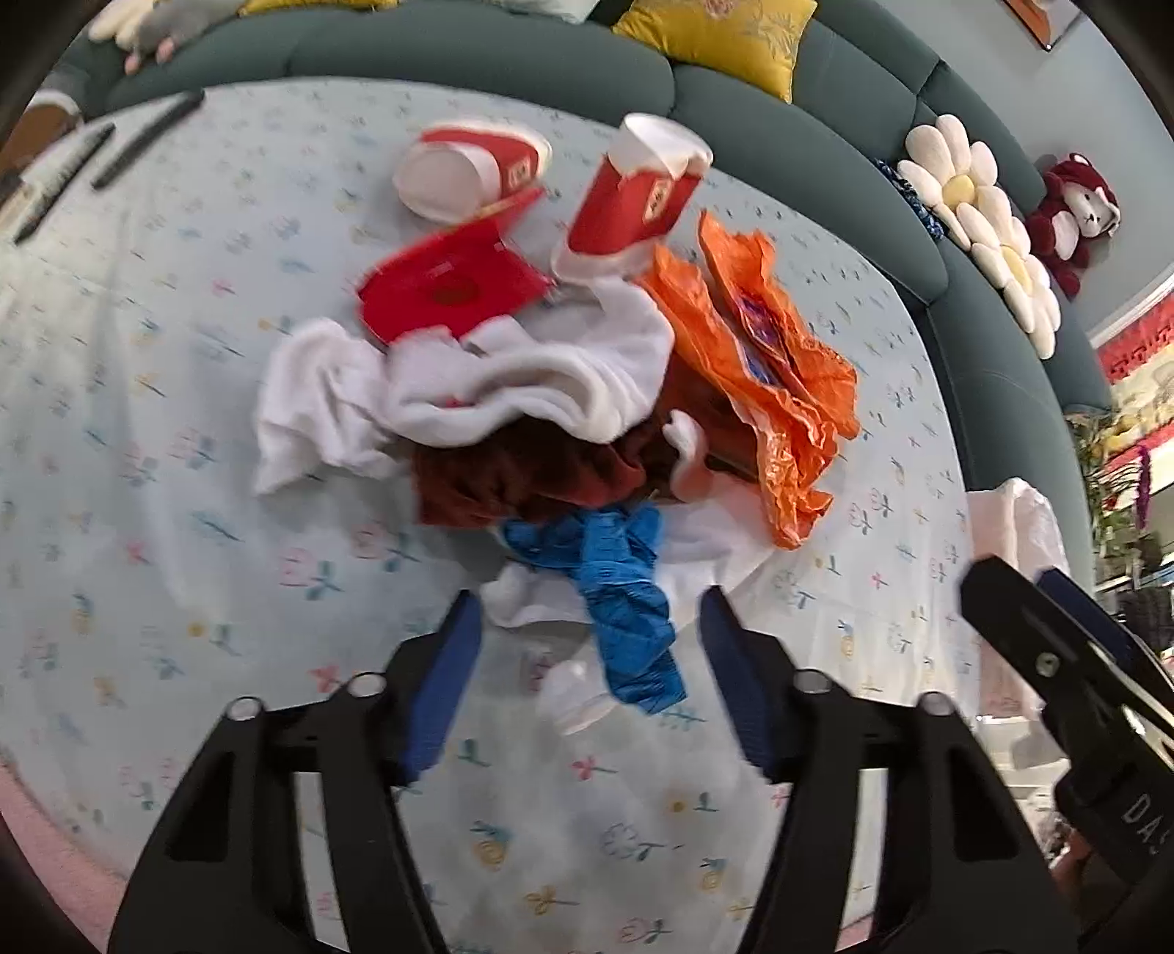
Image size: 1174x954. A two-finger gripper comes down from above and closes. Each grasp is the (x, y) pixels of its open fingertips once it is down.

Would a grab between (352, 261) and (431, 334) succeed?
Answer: Yes

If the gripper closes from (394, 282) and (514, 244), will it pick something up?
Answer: No

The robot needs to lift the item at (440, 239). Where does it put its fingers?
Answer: [[411, 233], [508, 294]]

